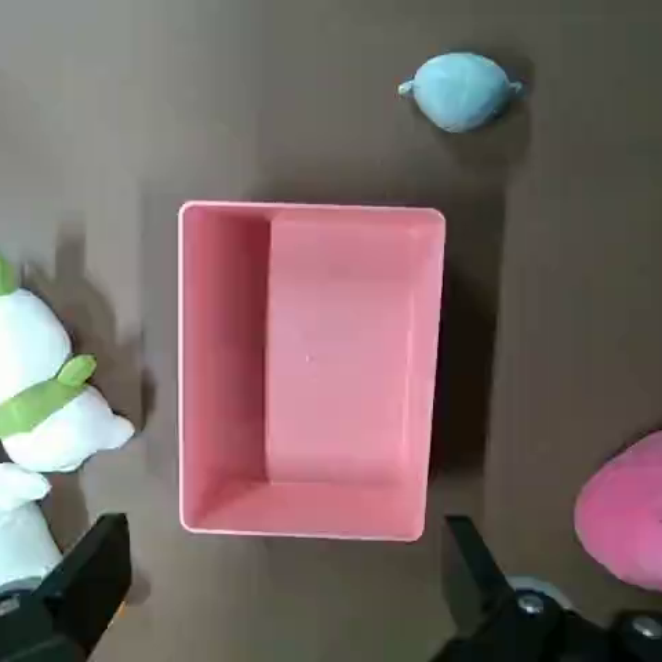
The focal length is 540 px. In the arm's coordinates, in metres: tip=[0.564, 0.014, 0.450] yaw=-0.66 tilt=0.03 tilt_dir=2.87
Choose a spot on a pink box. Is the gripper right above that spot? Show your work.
Pink box: at (309, 302)
Going straight down, the gripper lands at: (324, 332)
Gap right in the image: about -0.016 m
Gap up in the image: about 0.032 m
Image right, in the arm's axes = (cos(yaw), sin(yaw)) = (cos(-0.66), sin(-0.66)) = (0.790, -0.613)
Image up, in the arm's axes = (-sin(yaw), cos(yaw)) = (0.613, 0.790)
Move = gap right * image right + gap up * image up = -0.016 * (0.790, -0.613) + 0.032 * (0.613, 0.790) = (0.007, 0.035) m
Goal = tip + move = (0.564, 0.014) + (0.007, 0.035) = (0.571, 0.049) m
Length of the move = sqrt(0.007^2 + 0.035^2) = 0.036 m
Lined up (within 0.02 m)? 0.036 >= 0.02, so no
